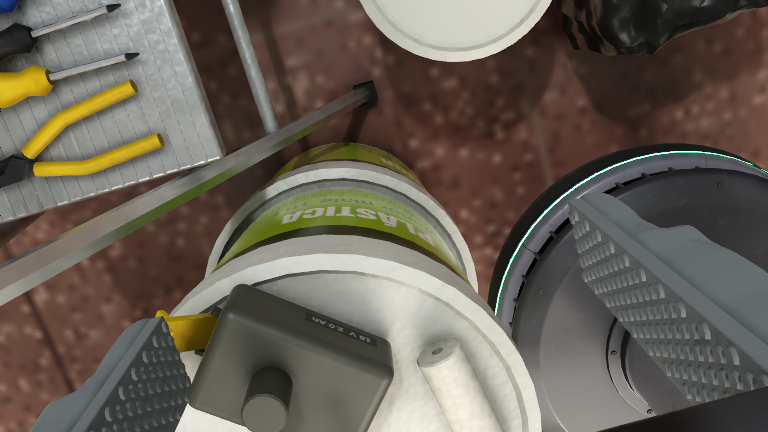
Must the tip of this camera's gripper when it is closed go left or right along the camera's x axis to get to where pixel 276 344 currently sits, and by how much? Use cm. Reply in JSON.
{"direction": "left", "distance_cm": 6.3}

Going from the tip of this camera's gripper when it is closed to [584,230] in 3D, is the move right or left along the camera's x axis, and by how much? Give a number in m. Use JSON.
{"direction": "right", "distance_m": 0.052}

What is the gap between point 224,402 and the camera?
0.423m

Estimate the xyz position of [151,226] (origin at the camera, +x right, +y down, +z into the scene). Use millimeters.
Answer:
(-344, 16, 1010)

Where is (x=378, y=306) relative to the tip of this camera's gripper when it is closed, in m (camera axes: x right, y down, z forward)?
(-0.001, 0.039, 0.279)

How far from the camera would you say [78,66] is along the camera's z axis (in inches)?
20.66

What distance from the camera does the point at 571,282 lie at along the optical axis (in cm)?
76.6

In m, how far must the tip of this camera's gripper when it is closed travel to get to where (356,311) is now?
0.283

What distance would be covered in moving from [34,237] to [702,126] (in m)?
0.994

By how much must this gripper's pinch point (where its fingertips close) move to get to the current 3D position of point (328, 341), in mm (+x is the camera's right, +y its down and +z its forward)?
(-32, 55, 238)

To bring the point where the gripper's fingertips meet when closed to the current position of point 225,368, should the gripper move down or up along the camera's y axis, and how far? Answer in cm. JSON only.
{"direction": "down", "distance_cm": 7.1}

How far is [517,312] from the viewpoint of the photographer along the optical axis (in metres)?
0.788

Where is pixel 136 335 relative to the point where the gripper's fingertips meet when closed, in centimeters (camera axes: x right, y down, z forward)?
(-6.0, 0.8, -1.3)

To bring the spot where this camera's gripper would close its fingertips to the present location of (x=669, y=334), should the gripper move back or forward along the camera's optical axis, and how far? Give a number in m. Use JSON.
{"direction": "back", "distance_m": 0.059}

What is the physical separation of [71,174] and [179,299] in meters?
0.520

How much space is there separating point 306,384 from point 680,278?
1.081 feet

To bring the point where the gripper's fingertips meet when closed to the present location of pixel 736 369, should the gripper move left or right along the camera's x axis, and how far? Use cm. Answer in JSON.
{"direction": "right", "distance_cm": 5.4}

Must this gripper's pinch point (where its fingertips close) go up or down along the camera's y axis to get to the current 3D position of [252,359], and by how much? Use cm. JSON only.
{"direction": "down", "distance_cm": 6.5}

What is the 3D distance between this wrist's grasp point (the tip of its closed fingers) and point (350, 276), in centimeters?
27.3

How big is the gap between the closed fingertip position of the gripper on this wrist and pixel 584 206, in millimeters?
60
